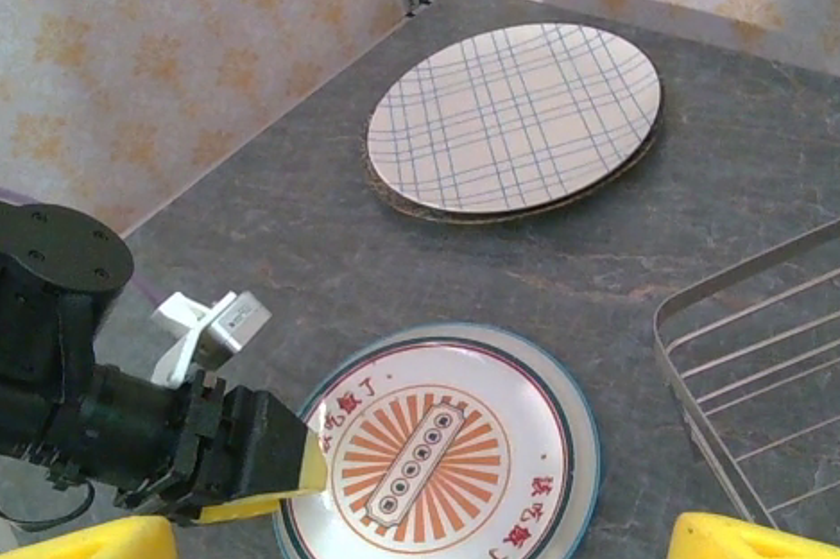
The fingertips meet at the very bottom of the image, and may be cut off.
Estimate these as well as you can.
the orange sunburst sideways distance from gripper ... 12 millimeters to the right
